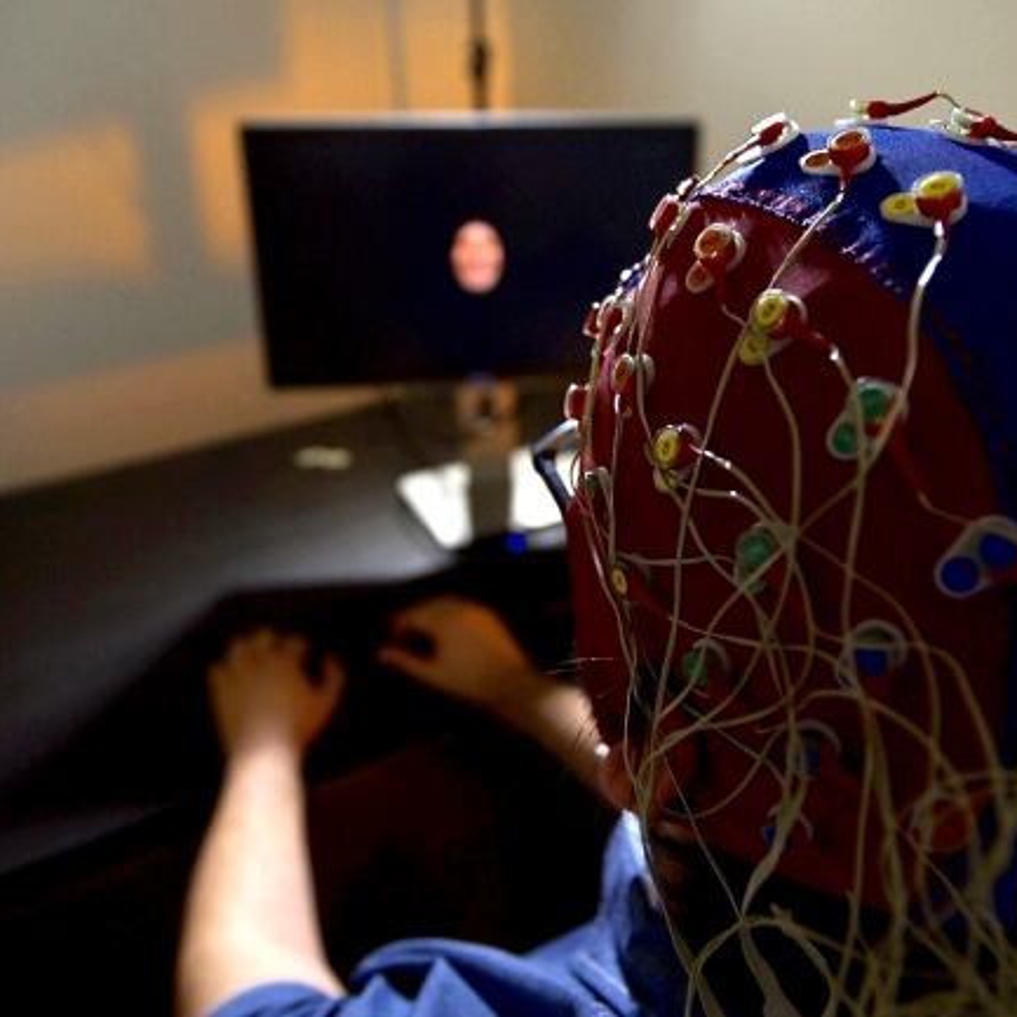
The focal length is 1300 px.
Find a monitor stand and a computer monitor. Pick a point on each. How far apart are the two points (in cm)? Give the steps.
Monitor stand: at (482, 477), depth ≈ 165.1 cm
Computer monitor: at (445, 238), depth ≈ 146.4 cm
Gap across the image ≈ 26.7 cm
Depth gap = 165.1 - 146.4 = 18.7 cm
Total distance = sqrt(gap across the image^2 + depth gap^2) = sqrt(26.7^2 + 18.7^2) = 32.6 cm
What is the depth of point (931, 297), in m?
0.66
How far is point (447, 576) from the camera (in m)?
1.52
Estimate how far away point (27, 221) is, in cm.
159.0
